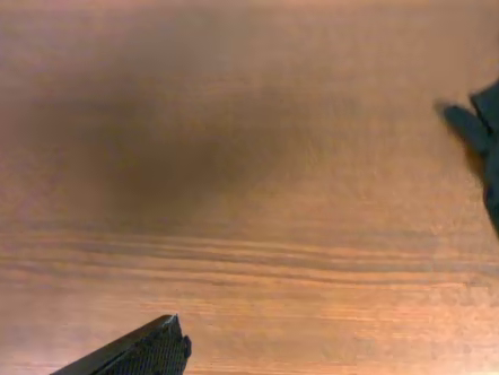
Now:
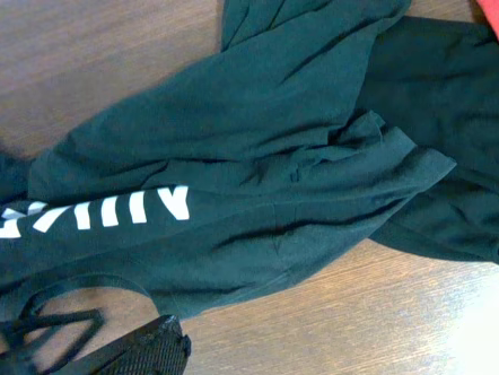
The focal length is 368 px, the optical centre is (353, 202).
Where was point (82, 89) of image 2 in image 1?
[129, 35]
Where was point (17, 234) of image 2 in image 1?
out of view
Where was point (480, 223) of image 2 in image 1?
out of view
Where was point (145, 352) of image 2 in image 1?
on the gripper
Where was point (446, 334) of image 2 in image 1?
out of view
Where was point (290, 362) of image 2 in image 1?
out of view
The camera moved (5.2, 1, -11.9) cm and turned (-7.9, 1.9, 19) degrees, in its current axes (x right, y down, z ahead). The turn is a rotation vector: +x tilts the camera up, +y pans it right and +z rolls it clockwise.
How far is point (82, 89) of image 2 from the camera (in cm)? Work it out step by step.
In image 1: (129, 35)
Lens distortion: small
Corrected for the turn = (129, 35) rotated by (7.9, -1.9, -19) degrees = (43, 60)
Shift in x = 43 - 82 = -39 px
Pixels from centre = 43 - 353 = -310 px
Depth = (focal length * move right - pixels from centre * move ahead) / shift = (368 * 5.2 - (-310) * (-11.9)) / (-39) = (1913.6 - 3689) / (-39) = -1775.4 / (-39) = 45.5 cm
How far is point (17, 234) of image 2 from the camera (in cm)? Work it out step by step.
In image 1: out of view, so can't triangulate
Depth ~ 39.5 cm
